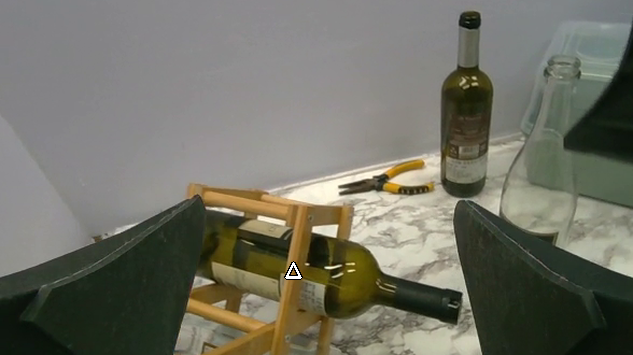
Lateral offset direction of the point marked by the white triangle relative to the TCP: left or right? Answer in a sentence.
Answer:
The side of the gripper that the point marked by the white triangle is on is the left.
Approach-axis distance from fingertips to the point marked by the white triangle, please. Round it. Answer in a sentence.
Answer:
In the pointing direction, the distance still to close between the jaws and the point marked by the white triangle is 7 centimeters.
